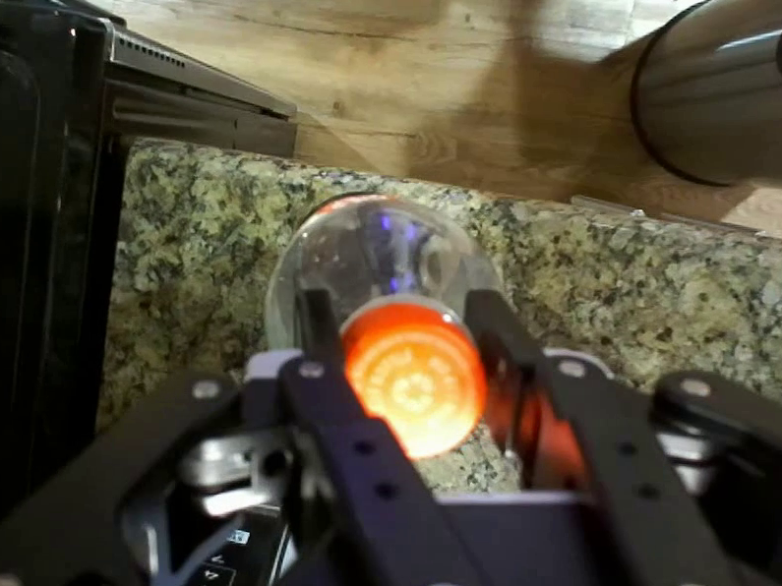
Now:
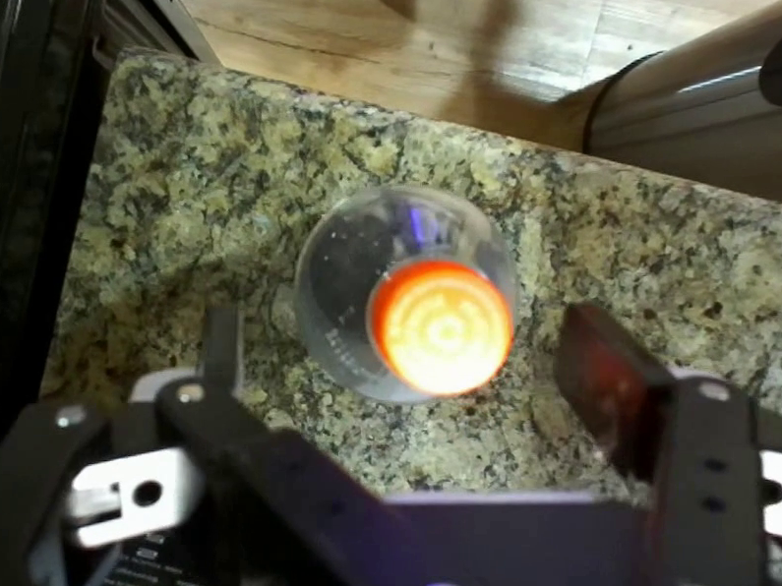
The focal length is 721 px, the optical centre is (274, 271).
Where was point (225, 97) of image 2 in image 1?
[221, 178]
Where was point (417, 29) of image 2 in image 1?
[452, 2]
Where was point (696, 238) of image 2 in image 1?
[645, 272]
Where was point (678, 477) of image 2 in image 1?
on the gripper
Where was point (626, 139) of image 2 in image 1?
[672, 97]
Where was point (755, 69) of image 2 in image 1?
[779, 37]
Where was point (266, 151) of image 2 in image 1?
[259, 221]
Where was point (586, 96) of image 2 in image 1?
[632, 53]
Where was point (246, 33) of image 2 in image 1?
[284, 25]
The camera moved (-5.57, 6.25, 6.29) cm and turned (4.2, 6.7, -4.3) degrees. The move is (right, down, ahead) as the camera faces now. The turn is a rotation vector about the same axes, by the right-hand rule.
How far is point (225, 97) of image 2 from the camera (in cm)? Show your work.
Same point in image 1: (221, 178)
Lens distortion: small
With the camera's turn undone = (221, 178) rotated by (-4.2, -6.7, 4.3) degrees = (141, 223)
Parallax in y = 223 - 97 = 126 px
Pixels from centre = 223 - 271 = -48 px
Depth = (focal length * move down - pixels from centre * move ahead) / parallax = (721 * 6.25 - (-48) * 6.29) / 126 = (4506.25 - (-301.92)) / 126 = 4808.17 / 126 = 38.2 cm
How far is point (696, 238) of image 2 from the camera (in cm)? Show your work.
Same point in image 1: (645, 272)
Lens distortion: small
With the camera's turn undone = (645, 272) rotated by (-4.2, -6.7, 4.3) degrees = (542, 347)
Parallax in x = 542 - 696 = -154 px
Pixels from centre = 542 - 274 = 268 px
Depth = (focal length * move right - pixels from centre * move ahead) / parallax = (721 * (-5.57) - 268 * 6.29) / (-154) = (-4015.97 - 1685.72) / (-154) = -5701.69 / (-154) = 37.0 cm
